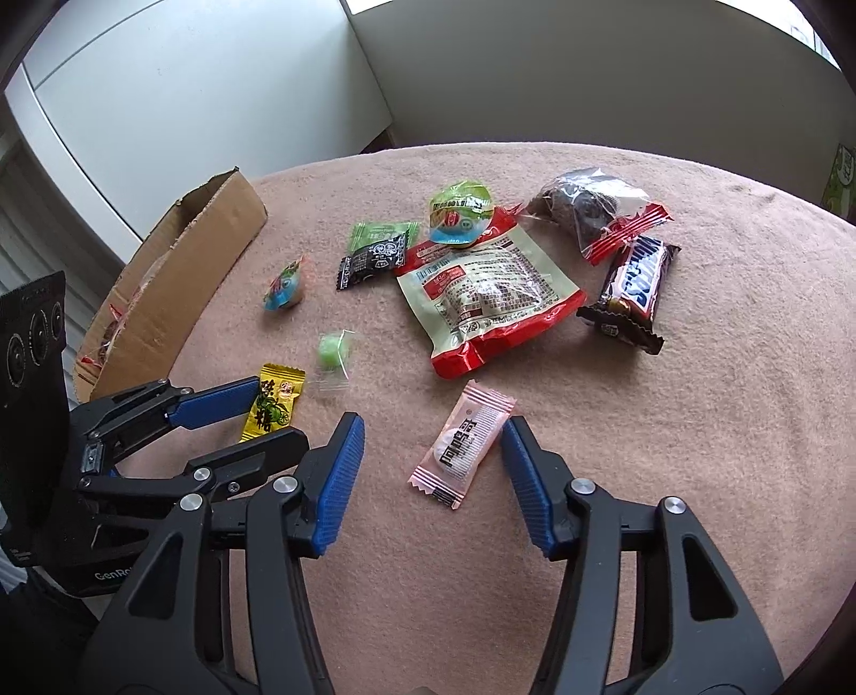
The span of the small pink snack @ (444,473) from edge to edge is 2.0 cm.
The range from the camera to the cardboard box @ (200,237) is 22.2 cm.
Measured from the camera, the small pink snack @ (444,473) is 12.1 cm away.
